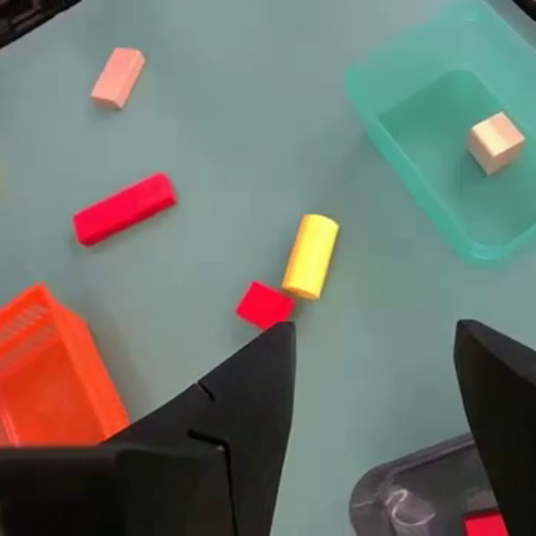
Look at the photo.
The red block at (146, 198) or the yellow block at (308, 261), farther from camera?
The red block

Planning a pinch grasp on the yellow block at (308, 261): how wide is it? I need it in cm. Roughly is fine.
3 cm

